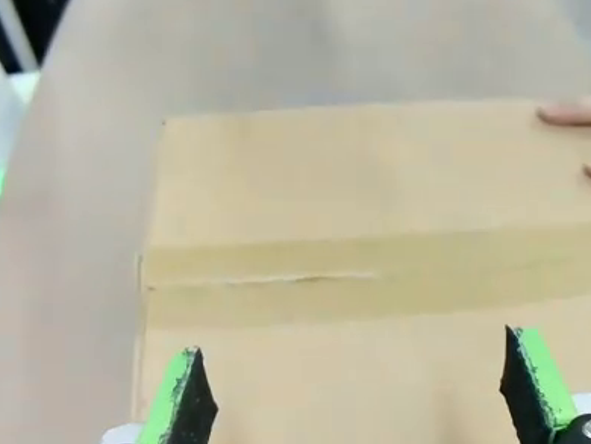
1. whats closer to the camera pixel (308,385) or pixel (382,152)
pixel (308,385)
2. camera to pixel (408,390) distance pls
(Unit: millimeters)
237mm
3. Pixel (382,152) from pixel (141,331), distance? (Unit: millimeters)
168mm
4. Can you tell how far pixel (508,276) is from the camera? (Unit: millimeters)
268mm
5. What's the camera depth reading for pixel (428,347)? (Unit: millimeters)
248mm
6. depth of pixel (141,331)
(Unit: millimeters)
258mm
